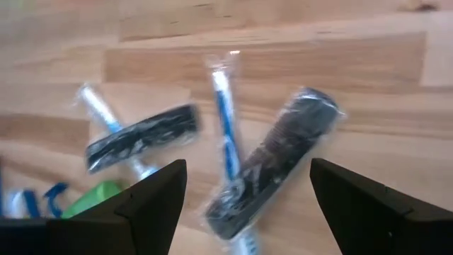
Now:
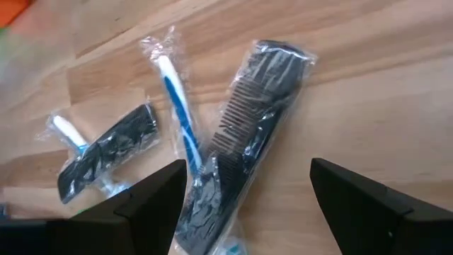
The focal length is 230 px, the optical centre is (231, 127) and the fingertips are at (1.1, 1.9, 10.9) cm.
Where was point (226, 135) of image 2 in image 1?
[266, 151]
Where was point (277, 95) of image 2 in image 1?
[312, 133]
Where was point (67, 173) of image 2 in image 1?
[98, 146]
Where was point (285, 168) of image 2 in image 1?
[306, 185]
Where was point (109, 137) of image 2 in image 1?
[149, 124]
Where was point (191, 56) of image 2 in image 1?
[244, 78]
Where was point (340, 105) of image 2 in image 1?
[358, 151]
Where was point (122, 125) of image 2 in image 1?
[165, 118]
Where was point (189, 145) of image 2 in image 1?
[230, 152]
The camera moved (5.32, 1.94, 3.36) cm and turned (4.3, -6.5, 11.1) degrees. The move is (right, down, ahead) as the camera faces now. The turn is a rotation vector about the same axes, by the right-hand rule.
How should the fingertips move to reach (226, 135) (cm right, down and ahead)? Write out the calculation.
Same point in image 1: (266, 151)
Lens distortion: small
With the camera's turn undone = (266, 151) rotated by (-4.3, 6.5, -11.1) degrees = (299, 159)
Parallax in x = 299 - 226 = 73 px
Pixels from centre = 299 - 231 = 68 px
Depth = (focal length · move right - pixels from centre · move ahead) / parallax = (230 · 5.32 - 68 · 3.36) / 73 = (1223.6 - 228.48) / 73 = 995.12 / 73 = 13.6 cm
Right of the camera = (x - centre x) · depth / focal length = (226 - 231) · 13.6 / 230 = -0.3 cm
Down from the camera = (y - centre y) · depth / focal length = (135 - 127) · 13.6 / 230 = 0.5 cm
From the fingertips = (right, down, depth) - fingertips = (-0.3, 0.5, 13.6) - (1.1, 1.9, 10.9) = (-1.4, -1.4, 2.7) cm
Is that point where the fingertips would close? no
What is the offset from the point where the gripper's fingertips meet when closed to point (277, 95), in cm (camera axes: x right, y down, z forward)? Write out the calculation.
Same point in image 1: (312, 133)
Lens distortion: small
With the camera's turn undone = (312, 133) rotated by (-4.3, 6.5, -11.1) degrees = (344, 132)
Parallax in x = 344 - 277 = 67 px
Pixels from centre = 344 - 231 = 113 px
Depth = (focal length · move right - pixels from centre · move ahead) / parallax = (230 · 5.32 - 113 · 3.36) / 67 = (1223.6 - 379.68) / 67 = 843.92 / 67 = 12.6 cm
Right of the camera = (x - centre x) · depth / focal length = (277 - 231) · 12.6 / 230 = 2.5 cm
Down from the camera = (y - centre y) · depth / focal length = (95 - 127) · 12.6 / 230 = -1.8 cm
From the fingertips = (right, down, depth) - fingertips = (2.5, -1.8, 12.6) - (1.1, 1.9, 10.9) = (1.4, -3.7, 1.7) cm
Is that point where the fingertips would close? no
